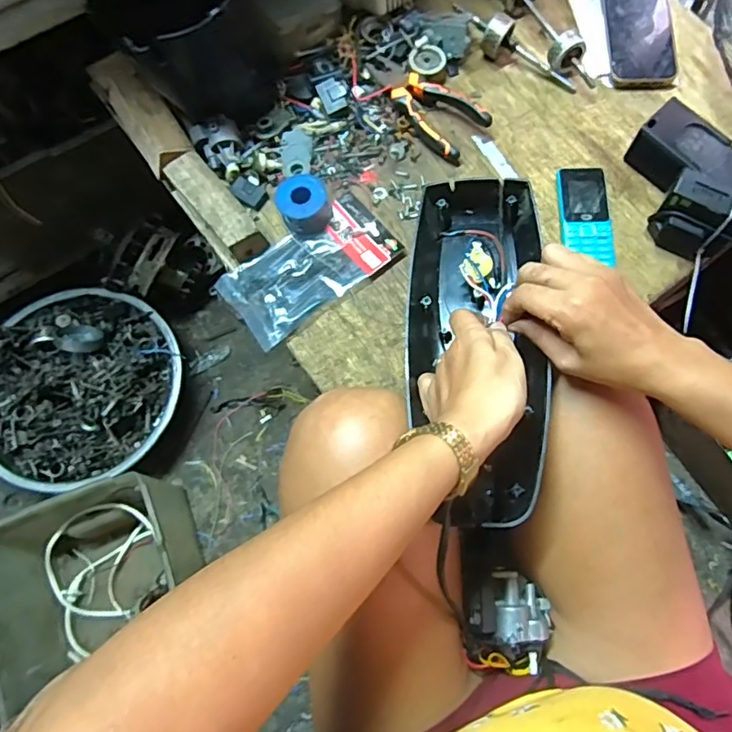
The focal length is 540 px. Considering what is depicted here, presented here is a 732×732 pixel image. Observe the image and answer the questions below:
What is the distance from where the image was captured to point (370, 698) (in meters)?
0.400

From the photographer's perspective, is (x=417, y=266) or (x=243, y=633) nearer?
(x=243, y=633)

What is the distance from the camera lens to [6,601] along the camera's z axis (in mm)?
725

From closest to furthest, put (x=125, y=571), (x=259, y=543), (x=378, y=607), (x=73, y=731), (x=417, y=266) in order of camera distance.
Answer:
(x=73, y=731) < (x=259, y=543) < (x=378, y=607) < (x=417, y=266) < (x=125, y=571)

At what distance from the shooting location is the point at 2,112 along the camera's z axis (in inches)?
29.37

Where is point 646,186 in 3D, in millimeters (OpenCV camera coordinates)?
(317, -204, 571)

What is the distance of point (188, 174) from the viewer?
0.591 metres

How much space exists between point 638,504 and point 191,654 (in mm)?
336

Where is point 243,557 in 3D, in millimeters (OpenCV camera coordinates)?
(-54, 87, 255)

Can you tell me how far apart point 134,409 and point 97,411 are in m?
0.044

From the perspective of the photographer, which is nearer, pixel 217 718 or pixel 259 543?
pixel 217 718

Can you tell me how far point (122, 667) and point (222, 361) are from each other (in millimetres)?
721

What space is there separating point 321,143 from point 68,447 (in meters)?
0.538

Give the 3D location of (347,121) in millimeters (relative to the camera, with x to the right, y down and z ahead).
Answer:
(-17, -276, 616)

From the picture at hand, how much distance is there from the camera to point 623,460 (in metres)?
0.405

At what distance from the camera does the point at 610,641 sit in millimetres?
409

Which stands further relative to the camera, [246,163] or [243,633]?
[246,163]

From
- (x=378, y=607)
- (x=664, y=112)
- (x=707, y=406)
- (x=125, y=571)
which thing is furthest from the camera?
(x=125, y=571)

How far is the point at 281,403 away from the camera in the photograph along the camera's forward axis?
2.986 feet

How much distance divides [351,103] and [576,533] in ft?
1.662

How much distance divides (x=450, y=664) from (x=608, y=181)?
0.517 meters

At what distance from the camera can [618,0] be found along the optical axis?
2.025ft

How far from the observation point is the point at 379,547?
276 millimetres
